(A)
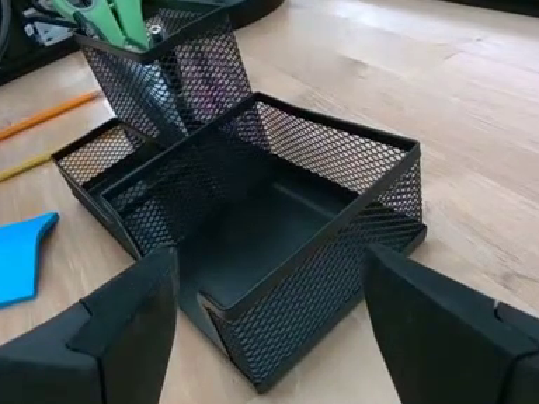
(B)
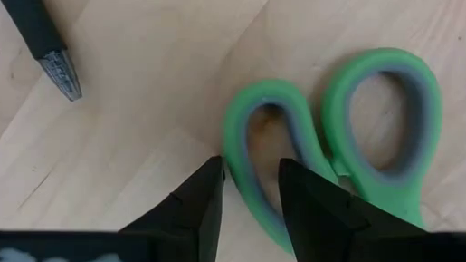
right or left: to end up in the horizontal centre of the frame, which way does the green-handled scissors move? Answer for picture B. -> left
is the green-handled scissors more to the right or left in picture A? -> left
